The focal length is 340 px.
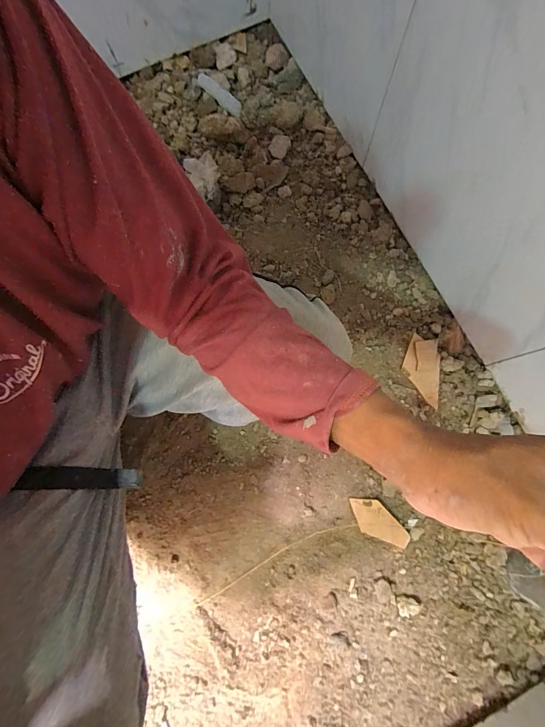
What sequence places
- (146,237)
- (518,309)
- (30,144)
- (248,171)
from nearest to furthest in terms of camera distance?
(30,144) < (146,237) < (518,309) < (248,171)

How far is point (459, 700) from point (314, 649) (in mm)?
253

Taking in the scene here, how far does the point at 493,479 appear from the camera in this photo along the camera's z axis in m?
0.19

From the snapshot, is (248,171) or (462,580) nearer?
(462,580)

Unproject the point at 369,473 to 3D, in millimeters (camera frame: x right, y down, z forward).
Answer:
(180, 198, 627)

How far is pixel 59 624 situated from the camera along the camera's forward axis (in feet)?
1.03

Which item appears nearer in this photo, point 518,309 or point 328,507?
point 518,309

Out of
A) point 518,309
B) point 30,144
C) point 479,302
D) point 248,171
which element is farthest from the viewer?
point 248,171

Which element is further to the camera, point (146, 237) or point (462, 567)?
point (462, 567)

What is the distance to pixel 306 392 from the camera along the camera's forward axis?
249mm

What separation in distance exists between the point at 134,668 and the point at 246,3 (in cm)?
127.5

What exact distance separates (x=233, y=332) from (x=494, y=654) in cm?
71.6

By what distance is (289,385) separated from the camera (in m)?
0.25

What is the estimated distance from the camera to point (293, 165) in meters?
0.75

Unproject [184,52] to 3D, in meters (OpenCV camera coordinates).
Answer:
(-0.220, -0.787, 0.800)

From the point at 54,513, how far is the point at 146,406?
0.457 ft

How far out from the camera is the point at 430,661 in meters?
0.59

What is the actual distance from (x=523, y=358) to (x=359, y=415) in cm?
46.0

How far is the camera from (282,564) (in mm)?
610

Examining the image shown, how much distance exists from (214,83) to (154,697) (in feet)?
4.01

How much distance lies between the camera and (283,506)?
2.006 feet

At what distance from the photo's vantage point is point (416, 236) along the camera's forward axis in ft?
2.21

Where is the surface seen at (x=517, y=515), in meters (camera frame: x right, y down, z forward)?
(0.129, 0.079, 0.178)
